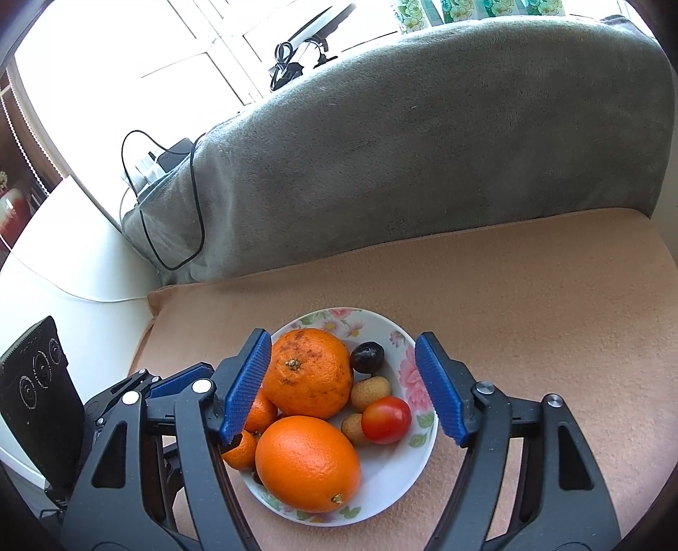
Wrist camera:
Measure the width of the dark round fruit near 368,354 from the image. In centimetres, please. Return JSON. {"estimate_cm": 2.3}
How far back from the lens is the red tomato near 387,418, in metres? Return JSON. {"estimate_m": 0.134}
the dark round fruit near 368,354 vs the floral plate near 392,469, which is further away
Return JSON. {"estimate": "dark round fruit"}
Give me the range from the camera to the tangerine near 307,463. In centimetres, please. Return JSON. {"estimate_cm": 11.1}
